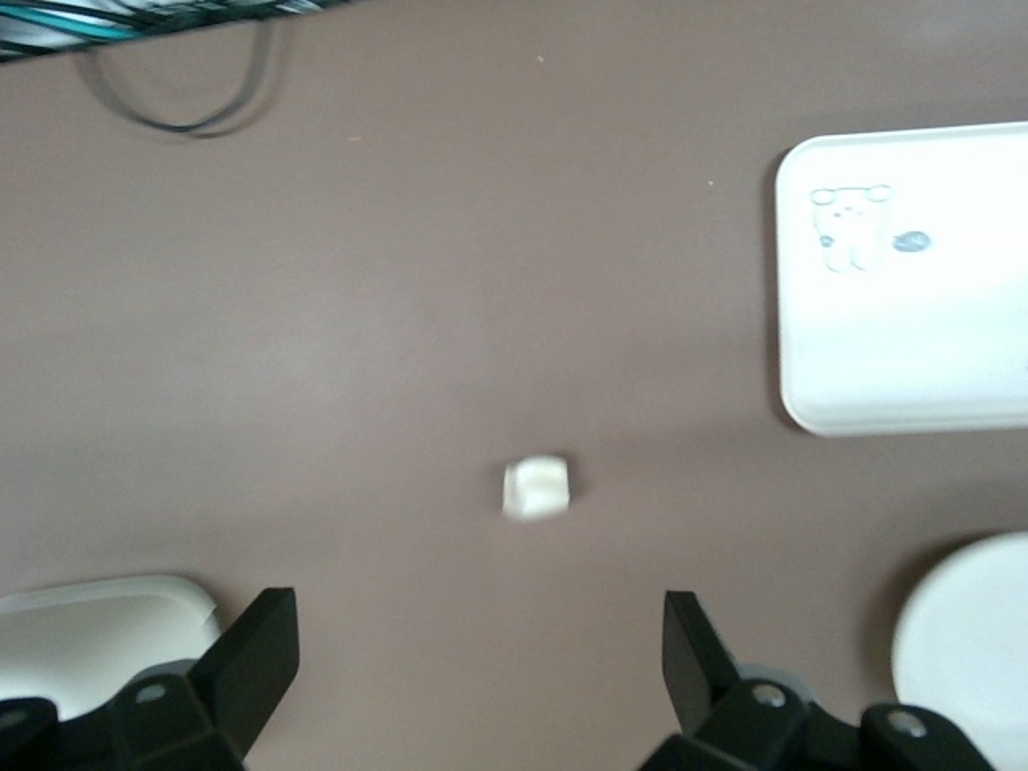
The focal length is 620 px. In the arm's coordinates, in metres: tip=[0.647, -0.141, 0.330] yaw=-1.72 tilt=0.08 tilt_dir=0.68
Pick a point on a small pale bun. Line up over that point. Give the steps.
Small pale bun: pixel (537, 487)
Where the gripper would land: (531, 456)
Error right in the picture: about 0.005 m
Error up in the picture: about -0.022 m
Picture right, in the arm's axes = (cos(yaw), sin(yaw)) = (cos(-1.72), sin(-1.72)) = (-0.149, -0.989)
Picture up, in the arm's axes = (-sin(yaw), cos(yaw)) = (0.989, -0.149)
Move = error right * picture right + error up * picture up = 0.005 * (-0.149, -0.989) + (-0.022) * (0.989, -0.149) = (-0.023, -0.002) m
Target = tip + move = (0.647, -0.141) + (-0.023, -0.002) = (0.624, -0.143) m
Distance to move = sqrt((-0.023)^2 + (-0.002)^2) = 0.023 m
Lined up to begin with (within 0.02 m)? 0.023 >= 0.02, so no
